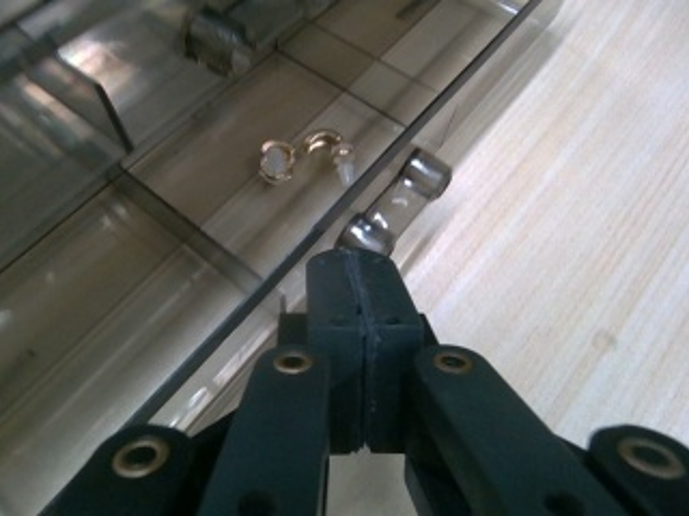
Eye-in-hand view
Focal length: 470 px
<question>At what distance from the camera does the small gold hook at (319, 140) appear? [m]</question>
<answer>Maybe 0.145 m.</answer>
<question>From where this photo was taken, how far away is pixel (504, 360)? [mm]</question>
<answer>Pixel (504, 360) sits about 122 mm away.</answer>
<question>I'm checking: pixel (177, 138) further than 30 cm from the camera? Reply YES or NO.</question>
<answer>NO.</answer>
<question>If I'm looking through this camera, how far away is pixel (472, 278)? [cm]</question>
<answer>About 13.1 cm.</answer>
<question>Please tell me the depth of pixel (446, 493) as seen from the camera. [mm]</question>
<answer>About 65 mm.</answer>
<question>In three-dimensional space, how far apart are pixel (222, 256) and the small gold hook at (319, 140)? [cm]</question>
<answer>I get 4.9 cm.</answer>
